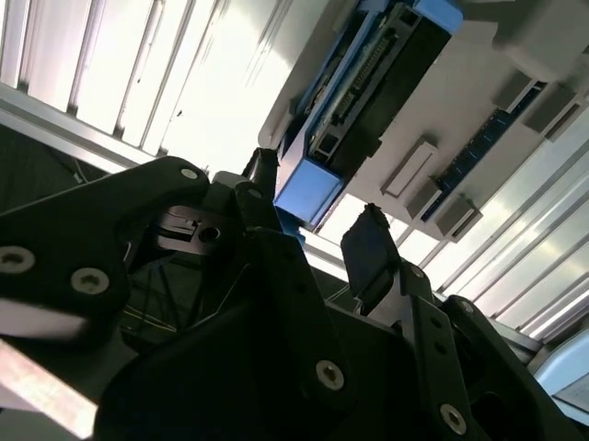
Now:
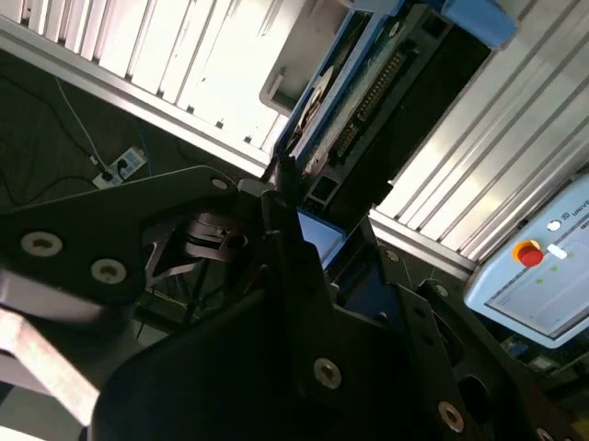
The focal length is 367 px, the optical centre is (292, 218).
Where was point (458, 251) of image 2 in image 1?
[518, 329]
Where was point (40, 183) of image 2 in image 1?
[19, 202]
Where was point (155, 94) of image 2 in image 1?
[111, 134]
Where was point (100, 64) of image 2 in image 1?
[30, 93]
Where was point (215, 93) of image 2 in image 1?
[197, 132]
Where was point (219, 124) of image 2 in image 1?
hidden
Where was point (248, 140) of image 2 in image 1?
hidden
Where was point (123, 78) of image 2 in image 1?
[65, 112]
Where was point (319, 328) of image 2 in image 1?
on the gripper
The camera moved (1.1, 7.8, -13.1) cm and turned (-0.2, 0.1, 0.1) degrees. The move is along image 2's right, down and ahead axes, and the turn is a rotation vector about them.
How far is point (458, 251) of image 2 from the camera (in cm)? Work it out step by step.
Same point in image 1: (518, 329)
Lens distortion: small
Corrected for the turn = (518, 329) rotated by (0.2, -0.1, -0.1) degrees = (517, 327)
Shift in y = 327 - 251 = 76 px
Pixels from centre = 327 - 218 = 109 px
Depth = (focal length * move down - pixels from centre * move ahead) / shift = (367 * 7.8 - 109 * (-13.1)) / 76 = (2862.6 - (-1427.9)) / 76 = 4290.5 / 76 = 56.5 cm
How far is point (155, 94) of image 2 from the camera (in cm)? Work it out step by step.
Same point in image 1: (111, 134)
Lens distortion: small
Corrected for the turn = (111, 134) rotated by (0.2, -0.1, -0.1) degrees = (110, 133)
Shift in x = 110 - 155 = -45 px
Pixels from centre = 110 - 292 = -182 px
Depth = (focal length * move right - pixels from centre * move ahead) / shift = (367 * 1.1 - (-182) * (-13.1)) / (-45) = (403.7 - 2384.2) / (-45) = -1980.5 / (-45) = 44.0 cm
